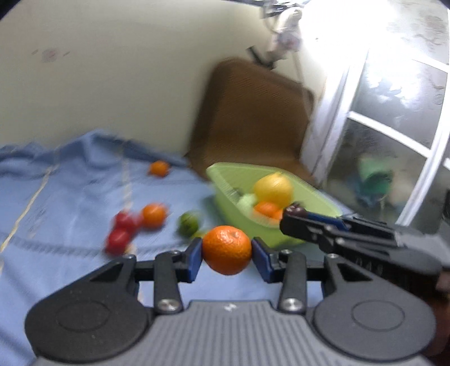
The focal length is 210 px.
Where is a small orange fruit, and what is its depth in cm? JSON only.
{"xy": [158, 168], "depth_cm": 36.5}
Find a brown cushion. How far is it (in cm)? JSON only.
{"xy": [253, 112], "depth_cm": 47.8}
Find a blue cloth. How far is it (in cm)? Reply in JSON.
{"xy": [70, 197], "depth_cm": 23.0}
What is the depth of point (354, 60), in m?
0.500
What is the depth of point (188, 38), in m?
0.334
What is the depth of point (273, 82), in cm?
45.7
